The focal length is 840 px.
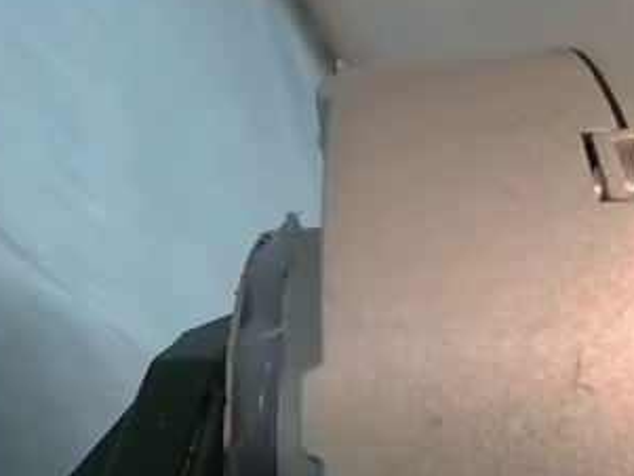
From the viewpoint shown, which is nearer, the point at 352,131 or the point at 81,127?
the point at 352,131

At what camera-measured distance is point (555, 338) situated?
0.213ft

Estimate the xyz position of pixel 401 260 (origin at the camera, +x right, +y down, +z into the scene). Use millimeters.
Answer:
(7, 2, 69)

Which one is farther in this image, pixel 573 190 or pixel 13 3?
pixel 13 3

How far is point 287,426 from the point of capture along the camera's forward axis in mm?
69

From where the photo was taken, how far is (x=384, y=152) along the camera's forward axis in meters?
0.077

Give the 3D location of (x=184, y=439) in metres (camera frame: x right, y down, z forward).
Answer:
(-0.011, 0.017, 0.071)

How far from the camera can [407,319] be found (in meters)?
0.066

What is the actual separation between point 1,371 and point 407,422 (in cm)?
9.7

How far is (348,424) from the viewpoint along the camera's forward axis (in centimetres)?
6.3

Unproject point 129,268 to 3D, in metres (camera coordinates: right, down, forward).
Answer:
(-0.046, 0.008, 0.208)

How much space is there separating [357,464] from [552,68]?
1.76 inches

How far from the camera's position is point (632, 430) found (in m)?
0.062

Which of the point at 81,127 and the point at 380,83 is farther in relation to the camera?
the point at 81,127

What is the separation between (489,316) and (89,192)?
155 mm

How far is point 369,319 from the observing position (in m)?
0.067

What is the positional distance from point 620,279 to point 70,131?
0.546 ft

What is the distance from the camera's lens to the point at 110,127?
9.12 inches

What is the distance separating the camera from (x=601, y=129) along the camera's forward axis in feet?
0.246
